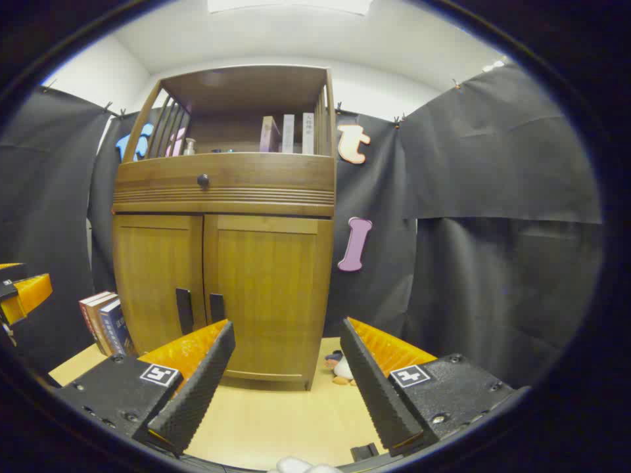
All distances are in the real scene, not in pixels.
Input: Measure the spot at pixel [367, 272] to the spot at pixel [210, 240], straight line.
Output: Approximately 867 mm.
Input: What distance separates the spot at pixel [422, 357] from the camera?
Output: Approximately 85 mm.
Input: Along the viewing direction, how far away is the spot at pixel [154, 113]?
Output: Approximately 736 mm.
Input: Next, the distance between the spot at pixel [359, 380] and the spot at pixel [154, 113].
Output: Approximately 1447 mm.
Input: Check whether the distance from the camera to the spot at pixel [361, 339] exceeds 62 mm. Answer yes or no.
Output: Yes.
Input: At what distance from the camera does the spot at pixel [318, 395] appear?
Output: Approximately 498 mm.
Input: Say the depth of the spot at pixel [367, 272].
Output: Approximately 1087 mm.
